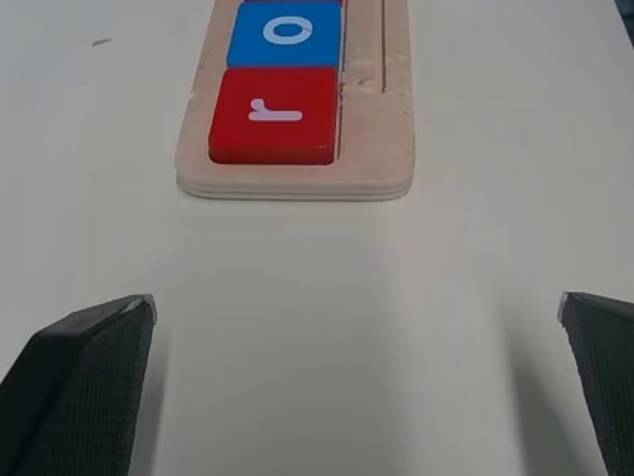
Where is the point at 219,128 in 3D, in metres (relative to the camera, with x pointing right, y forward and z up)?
(-0.025, 0.153, 0.028)

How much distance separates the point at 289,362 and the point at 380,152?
0.060 m

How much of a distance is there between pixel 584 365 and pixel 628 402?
14 millimetres

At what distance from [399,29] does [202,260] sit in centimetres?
9.9

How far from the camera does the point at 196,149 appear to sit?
0.517 ft

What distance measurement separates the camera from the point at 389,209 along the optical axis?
0.153 m

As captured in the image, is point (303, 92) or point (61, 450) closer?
point (61, 450)

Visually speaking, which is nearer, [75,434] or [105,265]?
[75,434]

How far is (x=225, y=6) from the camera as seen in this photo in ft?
0.650

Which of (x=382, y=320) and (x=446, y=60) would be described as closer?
(x=382, y=320)

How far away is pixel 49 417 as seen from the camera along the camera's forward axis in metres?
0.064

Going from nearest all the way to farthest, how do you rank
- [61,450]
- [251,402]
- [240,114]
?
[61,450] → [251,402] → [240,114]

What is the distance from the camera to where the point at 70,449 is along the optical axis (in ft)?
0.225

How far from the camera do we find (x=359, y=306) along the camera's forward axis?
0.446 feet

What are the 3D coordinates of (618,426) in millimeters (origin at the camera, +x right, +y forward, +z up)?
(43, 85, -27)

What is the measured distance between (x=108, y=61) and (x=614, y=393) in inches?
6.66

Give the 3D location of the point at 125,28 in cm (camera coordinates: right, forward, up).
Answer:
(-6.3, 20.1, 7.0)

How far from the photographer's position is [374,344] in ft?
0.426

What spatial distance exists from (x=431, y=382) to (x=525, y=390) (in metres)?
0.019

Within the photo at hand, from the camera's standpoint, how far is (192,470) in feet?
0.376

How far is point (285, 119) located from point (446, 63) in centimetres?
6.3

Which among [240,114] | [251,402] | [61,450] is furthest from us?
[240,114]

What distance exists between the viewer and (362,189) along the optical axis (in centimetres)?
15.1
